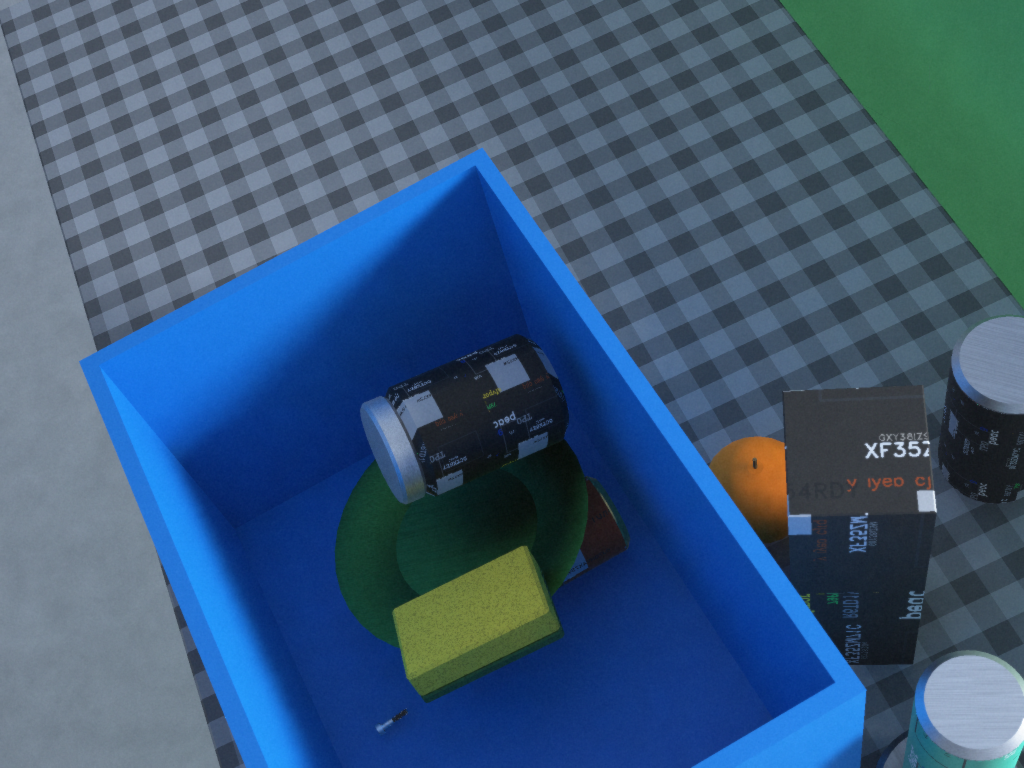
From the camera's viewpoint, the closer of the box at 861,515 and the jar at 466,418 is the box.
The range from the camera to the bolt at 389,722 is eighty-seven centimetres.
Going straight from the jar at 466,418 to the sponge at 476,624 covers twelve centimetres.
